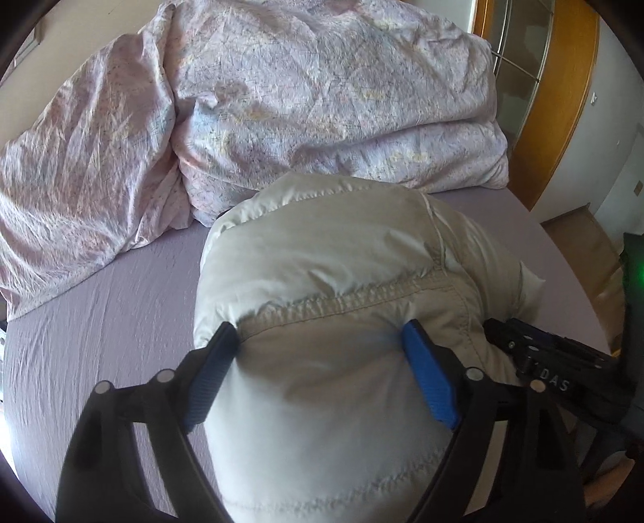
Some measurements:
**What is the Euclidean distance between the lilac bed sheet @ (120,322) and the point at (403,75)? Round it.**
50 cm

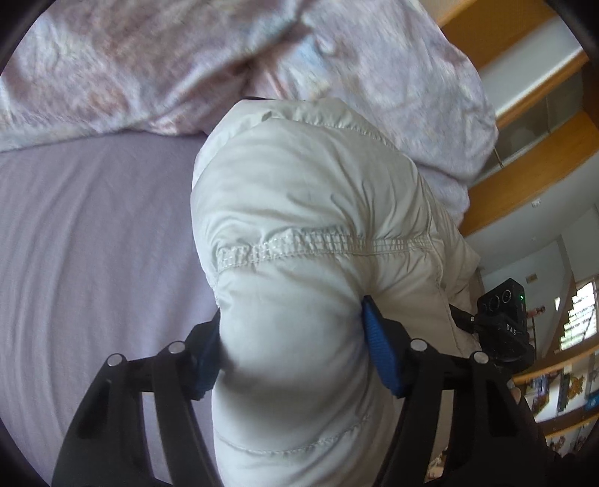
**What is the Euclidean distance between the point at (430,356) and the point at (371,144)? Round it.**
13 cm

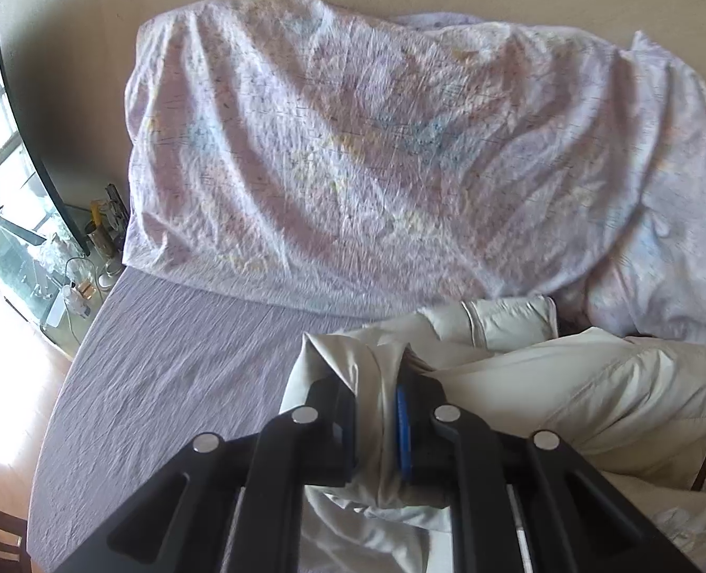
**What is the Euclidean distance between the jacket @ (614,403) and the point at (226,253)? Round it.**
36 cm

